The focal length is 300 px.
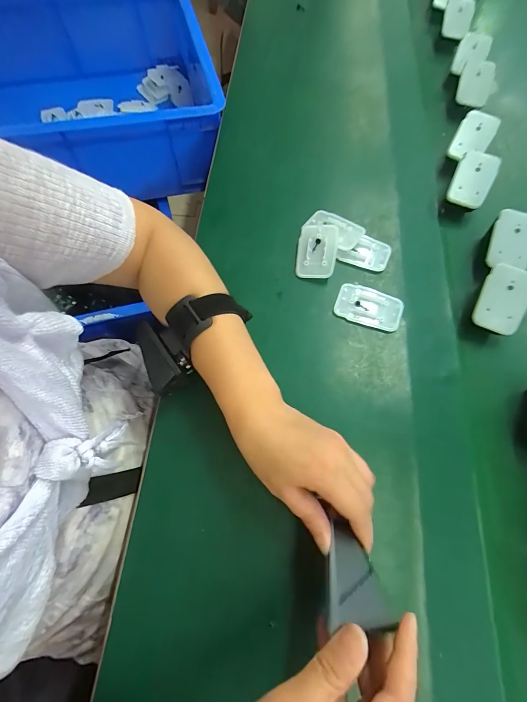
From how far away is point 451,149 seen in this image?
37.9 centimetres

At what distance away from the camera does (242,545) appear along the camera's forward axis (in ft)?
0.916

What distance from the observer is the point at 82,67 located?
1.867 ft

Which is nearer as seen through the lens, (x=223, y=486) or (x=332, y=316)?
(x=223, y=486)

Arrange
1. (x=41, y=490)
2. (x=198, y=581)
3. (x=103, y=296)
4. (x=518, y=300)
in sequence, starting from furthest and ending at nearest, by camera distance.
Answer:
(x=103, y=296) → (x=518, y=300) → (x=198, y=581) → (x=41, y=490)

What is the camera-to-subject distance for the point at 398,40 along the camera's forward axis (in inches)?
20.93

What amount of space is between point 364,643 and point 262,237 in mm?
1437

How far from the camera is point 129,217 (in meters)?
0.245

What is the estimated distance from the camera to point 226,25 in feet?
3.946

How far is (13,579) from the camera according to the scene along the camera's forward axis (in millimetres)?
186

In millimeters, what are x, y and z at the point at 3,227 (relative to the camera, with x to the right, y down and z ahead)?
(-156, -75, 182)

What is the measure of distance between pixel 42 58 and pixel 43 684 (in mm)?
1034

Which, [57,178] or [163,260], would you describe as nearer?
[57,178]

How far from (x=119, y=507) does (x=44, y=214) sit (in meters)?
0.256

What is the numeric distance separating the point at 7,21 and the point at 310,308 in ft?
2.377

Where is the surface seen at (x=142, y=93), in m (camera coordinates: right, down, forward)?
(-0.244, -0.521, 0.612)

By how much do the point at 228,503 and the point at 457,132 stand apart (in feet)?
1.675

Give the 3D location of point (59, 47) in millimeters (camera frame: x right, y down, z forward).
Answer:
(-367, -547, 544)

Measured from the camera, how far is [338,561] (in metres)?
0.217

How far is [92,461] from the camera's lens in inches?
8.68

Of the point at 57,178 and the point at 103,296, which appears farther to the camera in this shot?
the point at 103,296

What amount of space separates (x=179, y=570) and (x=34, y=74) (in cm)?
84.8

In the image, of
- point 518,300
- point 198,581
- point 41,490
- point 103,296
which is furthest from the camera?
point 103,296
